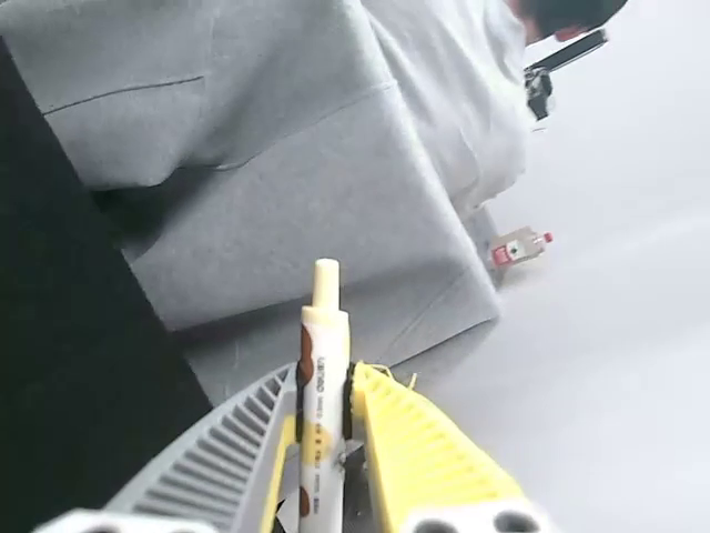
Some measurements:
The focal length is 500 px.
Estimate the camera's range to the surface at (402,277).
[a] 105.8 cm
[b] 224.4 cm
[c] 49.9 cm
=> [c]
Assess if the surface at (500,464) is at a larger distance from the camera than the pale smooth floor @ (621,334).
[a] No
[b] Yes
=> [a]
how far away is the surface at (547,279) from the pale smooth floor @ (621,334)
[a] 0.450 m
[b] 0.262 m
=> [b]
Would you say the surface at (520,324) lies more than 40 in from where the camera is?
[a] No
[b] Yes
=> [b]
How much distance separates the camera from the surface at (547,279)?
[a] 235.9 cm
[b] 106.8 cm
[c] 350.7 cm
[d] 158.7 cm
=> [d]
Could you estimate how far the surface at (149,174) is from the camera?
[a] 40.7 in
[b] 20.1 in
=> [b]
